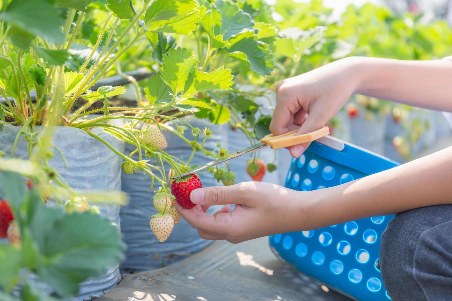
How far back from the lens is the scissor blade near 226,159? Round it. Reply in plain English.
Looks like 68 cm.

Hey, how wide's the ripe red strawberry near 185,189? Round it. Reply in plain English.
My estimate is 3 cm.

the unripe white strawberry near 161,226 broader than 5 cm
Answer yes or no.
no

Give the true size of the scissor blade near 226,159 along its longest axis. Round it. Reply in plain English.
Roughly 12 cm at its longest.

